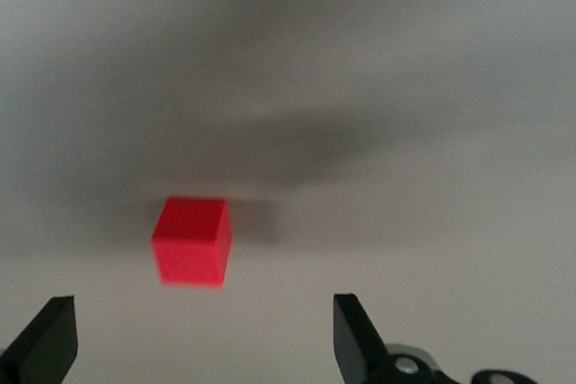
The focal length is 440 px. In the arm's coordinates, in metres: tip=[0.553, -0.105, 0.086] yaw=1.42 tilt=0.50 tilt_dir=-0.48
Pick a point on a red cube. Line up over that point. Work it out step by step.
Red cube: at (193, 241)
Going straight down, the gripper lands at: (240, 164)
Error right in the picture ≈ -0.020 m
Error up in the picture ≈ -0.029 m
Picture right, in the arm's axes = (cos(yaw), sin(yaw)) = (cos(1.42), sin(1.42)) = (0.150, 0.989)
Picture up, in the arm's axes = (-sin(yaw), cos(yaw)) = (-0.989, 0.150)
Move = error right × picture right + error up × picture up = -0.020 × (0.150, 0.989) + (-0.029) × (-0.989, 0.150) = (0.026, -0.024) m
New position = tip + move = (0.553, -0.105) + (0.026, -0.024) = (0.579, -0.129) m
Distance to move = √(0.026² + (-0.024)²) = 0.035 m
Lined up already (within 0.02 m)? 0.035 ≥ 0.02, so no
